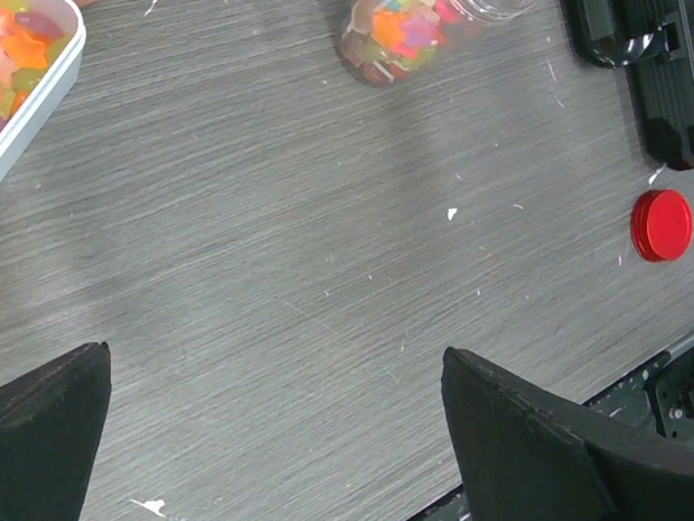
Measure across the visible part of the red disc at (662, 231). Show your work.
Physical span ≈ 6.0 cm
Edge pixels: (662, 191), (662, 260)
Span in the image = 260 − 191 = 69 px
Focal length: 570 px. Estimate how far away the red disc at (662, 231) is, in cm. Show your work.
Depth = focal length × physical span ÷ span in the image = 570 × 6.0 ÷ 69 = 49.6 cm
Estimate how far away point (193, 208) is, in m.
0.334
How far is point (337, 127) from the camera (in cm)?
37.1
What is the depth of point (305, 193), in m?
0.364
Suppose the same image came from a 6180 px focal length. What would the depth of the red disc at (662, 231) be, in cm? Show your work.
Depth = focal length × physical span ÷ span in the image = 6180 × 6.0 ÷ 69 = 537.4 cm
